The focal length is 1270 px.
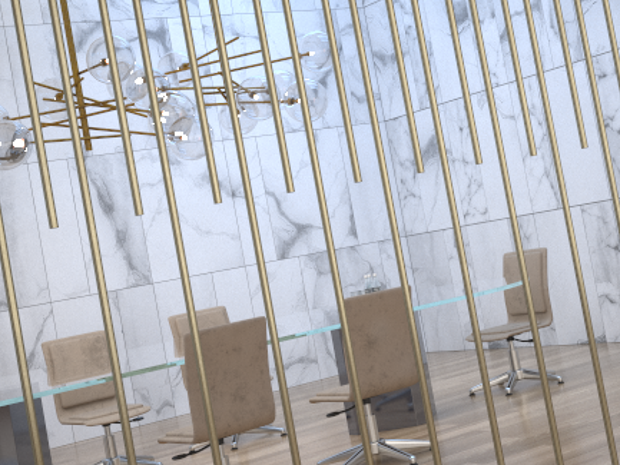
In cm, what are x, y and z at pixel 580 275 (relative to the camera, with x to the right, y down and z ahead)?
(90, 14, 421)

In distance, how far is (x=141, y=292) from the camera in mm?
11807

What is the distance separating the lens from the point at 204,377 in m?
3.43

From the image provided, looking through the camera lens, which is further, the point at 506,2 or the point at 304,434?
the point at 304,434

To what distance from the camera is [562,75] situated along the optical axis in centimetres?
1125

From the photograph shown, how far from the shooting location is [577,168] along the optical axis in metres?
11.3

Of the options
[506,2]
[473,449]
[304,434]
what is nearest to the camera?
[506,2]

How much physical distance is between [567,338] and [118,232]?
4255 mm

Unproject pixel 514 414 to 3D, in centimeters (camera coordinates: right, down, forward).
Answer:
(134, 118, 829)

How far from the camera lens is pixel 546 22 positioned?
1132cm

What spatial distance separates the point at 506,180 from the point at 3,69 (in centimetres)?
809

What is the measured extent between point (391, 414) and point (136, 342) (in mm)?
3786

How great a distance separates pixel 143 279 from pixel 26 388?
28.6 feet

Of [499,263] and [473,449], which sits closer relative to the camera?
[473,449]

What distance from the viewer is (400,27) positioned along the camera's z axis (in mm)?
13076

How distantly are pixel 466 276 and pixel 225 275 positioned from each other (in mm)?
8452

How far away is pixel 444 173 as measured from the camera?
3953 mm

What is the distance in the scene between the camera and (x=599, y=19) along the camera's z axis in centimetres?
1078

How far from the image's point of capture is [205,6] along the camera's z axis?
12502 mm

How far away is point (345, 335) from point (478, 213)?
352 inches

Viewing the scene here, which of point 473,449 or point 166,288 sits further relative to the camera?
point 166,288

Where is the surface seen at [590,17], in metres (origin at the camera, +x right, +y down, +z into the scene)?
(2.43, -1.86, 10.87)

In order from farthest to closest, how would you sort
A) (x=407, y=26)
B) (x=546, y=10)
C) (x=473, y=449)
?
(x=407, y=26)
(x=546, y=10)
(x=473, y=449)
